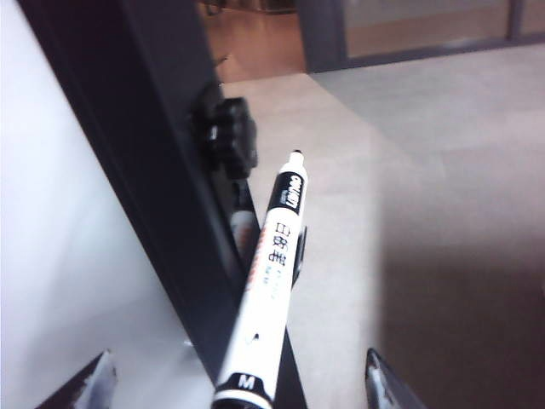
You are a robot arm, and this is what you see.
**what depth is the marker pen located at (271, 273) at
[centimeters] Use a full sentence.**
The distance from the camera to the marker pen located at (271, 273) is 12.9 centimeters.

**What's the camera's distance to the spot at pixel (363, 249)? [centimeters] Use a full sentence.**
From the viewpoint of this photo, the spot at pixel (363, 249) is 134.4 centimeters away.

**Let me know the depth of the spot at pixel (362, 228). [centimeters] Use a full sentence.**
Measured from the camera, the spot at pixel (362, 228) is 141.8 centimeters away.

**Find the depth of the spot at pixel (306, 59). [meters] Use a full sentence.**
From the viewpoint of this photo, the spot at pixel (306, 59) is 2.487 meters away.

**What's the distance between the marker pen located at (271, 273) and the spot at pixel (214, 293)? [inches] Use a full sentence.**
Going straight from the marker pen located at (271, 273) to the spot at pixel (214, 293) covers 1.0 inches.

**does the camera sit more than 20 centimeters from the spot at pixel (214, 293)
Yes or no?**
no

